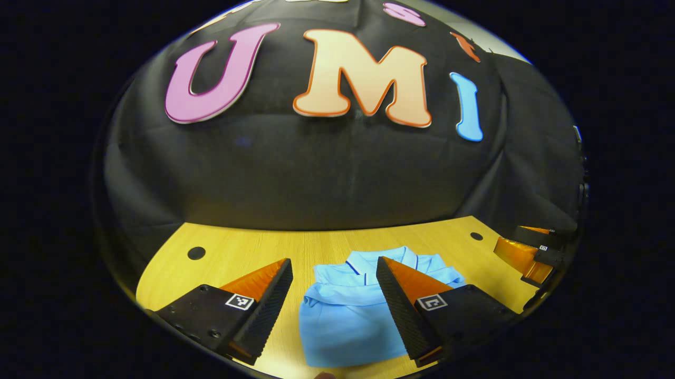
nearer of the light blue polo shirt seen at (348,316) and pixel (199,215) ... the light blue polo shirt seen at (348,316)
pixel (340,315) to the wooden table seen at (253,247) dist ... 25 cm
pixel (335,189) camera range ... 38 cm
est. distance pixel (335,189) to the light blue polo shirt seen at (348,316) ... 29 cm
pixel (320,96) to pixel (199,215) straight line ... 45 cm
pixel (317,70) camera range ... 25 cm
